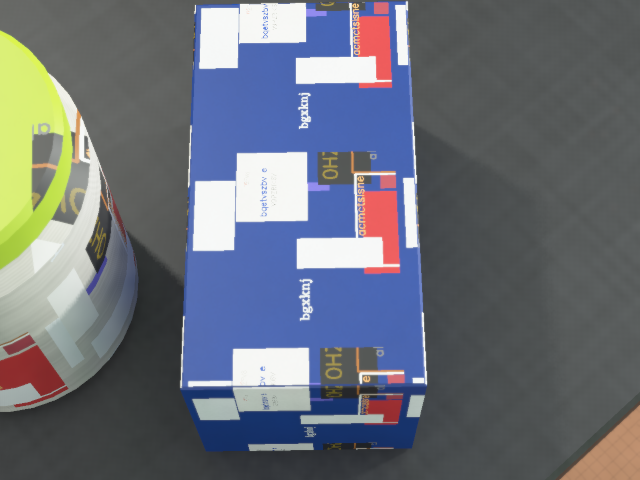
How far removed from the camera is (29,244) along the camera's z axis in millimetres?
307

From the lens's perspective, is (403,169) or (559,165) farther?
(559,165)

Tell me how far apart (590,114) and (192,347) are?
7.53 inches

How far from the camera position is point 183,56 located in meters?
0.449

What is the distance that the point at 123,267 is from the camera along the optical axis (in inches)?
14.80

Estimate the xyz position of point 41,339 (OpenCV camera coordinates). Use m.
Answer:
(-0.082, 0.029, 0.343)

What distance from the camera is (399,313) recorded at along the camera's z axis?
329 mm

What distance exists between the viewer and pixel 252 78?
361 millimetres

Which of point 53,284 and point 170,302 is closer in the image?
point 53,284

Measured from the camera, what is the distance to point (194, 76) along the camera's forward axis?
0.361m

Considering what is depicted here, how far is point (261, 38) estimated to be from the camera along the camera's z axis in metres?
0.367

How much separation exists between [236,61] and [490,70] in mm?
122

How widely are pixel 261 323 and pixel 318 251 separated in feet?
0.089

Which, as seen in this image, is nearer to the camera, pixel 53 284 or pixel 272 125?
pixel 53 284

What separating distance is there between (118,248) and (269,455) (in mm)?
85

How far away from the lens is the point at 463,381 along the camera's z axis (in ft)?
1.295

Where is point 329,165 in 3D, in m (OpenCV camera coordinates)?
(0.003, -0.022, 0.348)

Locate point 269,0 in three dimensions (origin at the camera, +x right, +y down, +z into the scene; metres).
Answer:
(-0.020, -0.094, 0.459)

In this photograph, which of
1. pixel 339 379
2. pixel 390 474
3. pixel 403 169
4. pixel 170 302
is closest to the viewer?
pixel 339 379

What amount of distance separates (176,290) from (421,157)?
10.2 cm

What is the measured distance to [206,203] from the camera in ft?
1.128

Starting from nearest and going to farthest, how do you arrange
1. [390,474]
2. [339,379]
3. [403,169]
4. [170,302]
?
[339,379] → [403,169] → [390,474] → [170,302]

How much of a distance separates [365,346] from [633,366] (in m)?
0.118
